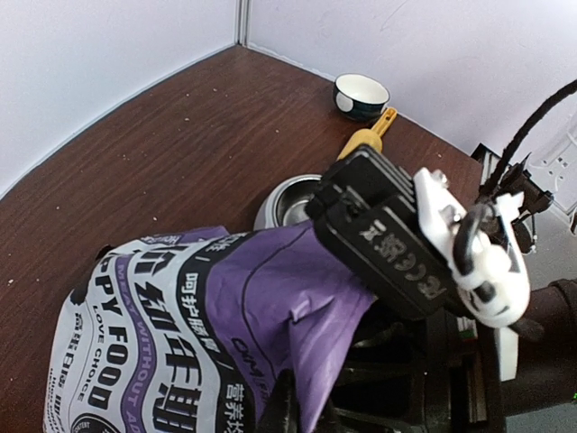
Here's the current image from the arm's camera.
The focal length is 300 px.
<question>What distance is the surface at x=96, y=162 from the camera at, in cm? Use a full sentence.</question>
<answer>From the viewpoint of this photo, the surface at x=96, y=162 is 43.5 cm away.</answer>
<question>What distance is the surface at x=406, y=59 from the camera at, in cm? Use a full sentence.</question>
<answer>From the viewpoint of this photo, the surface at x=406, y=59 is 58.4 cm away.</answer>
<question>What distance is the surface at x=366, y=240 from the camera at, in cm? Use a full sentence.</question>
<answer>From the viewpoint of this photo, the surface at x=366, y=240 is 7.4 cm away.</answer>
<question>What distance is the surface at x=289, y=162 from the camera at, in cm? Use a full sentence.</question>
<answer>From the viewpoint of this photo, the surface at x=289, y=162 is 48.9 cm away.</answer>
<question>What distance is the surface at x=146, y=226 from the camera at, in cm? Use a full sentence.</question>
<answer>From the viewpoint of this photo, the surface at x=146, y=226 is 38.7 cm away.</answer>
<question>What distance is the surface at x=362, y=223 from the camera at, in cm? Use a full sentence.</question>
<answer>From the viewpoint of this photo, the surface at x=362, y=223 is 7.2 cm away.</answer>
